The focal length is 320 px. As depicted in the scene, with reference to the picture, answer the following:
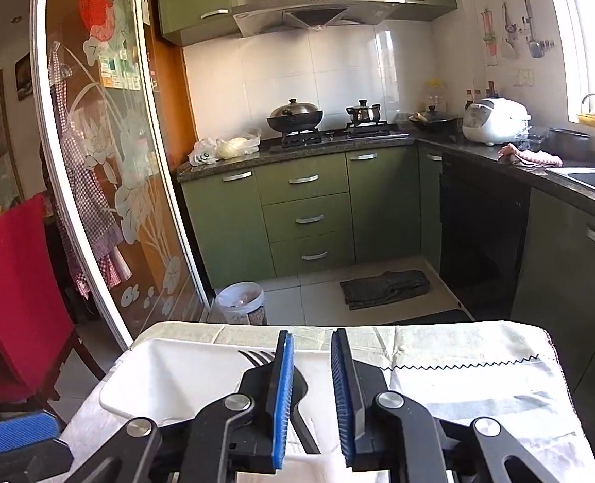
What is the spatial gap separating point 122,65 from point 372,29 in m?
1.58

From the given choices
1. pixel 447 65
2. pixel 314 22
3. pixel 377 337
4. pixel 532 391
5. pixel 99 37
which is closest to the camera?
pixel 532 391

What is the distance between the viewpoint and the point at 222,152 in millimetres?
1734

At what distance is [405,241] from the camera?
5.840ft

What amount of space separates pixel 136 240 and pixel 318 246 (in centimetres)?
98.7

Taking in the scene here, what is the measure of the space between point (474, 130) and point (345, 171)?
2.250ft

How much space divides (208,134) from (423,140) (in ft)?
4.42

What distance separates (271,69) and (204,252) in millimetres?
1238

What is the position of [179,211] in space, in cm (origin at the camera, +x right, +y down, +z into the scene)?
(-61.2, -16.1, 157.0)

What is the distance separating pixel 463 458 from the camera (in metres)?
0.06

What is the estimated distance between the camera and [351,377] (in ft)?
0.28

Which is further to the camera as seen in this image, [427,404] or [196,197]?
[196,197]

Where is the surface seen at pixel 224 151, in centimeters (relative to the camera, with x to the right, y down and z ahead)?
(-41.6, -51.7, 173.1)

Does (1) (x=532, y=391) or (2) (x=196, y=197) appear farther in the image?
(2) (x=196, y=197)

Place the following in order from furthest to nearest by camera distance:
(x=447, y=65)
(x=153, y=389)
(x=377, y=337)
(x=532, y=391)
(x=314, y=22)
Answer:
(x=447, y=65)
(x=314, y=22)
(x=377, y=337)
(x=532, y=391)
(x=153, y=389)

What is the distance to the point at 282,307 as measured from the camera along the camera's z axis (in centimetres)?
171.5

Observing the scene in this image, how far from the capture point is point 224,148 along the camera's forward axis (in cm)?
172.1

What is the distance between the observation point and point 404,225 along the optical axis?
5.685ft

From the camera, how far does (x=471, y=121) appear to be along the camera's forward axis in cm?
119.9

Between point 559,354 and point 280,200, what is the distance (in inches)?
55.84

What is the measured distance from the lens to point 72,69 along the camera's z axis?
2.312ft

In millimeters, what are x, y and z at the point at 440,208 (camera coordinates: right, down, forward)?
(680, -169, 1403)

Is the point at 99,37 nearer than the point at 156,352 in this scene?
No
